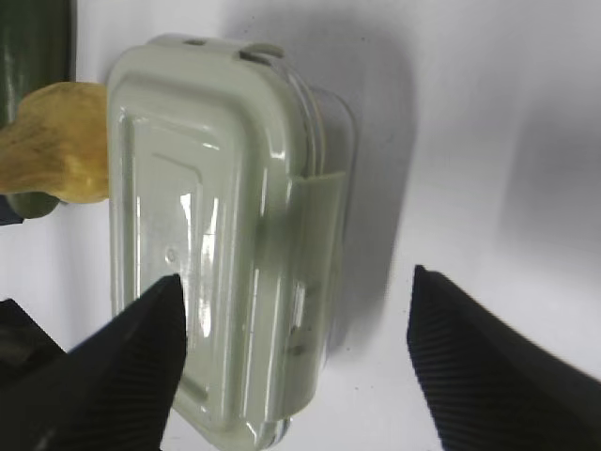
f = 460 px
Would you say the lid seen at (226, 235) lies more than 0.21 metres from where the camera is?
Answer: no
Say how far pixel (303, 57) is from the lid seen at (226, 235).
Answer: 0.089 metres
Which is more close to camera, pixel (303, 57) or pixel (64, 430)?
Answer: pixel (64, 430)
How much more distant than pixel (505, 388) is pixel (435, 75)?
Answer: 0.088 metres
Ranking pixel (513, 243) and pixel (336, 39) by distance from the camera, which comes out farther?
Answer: pixel (336, 39)
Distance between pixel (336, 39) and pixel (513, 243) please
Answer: 0.101 metres
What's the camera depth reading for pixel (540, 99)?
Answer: 0.140 metres
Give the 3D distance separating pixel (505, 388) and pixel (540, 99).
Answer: 0.100 metres
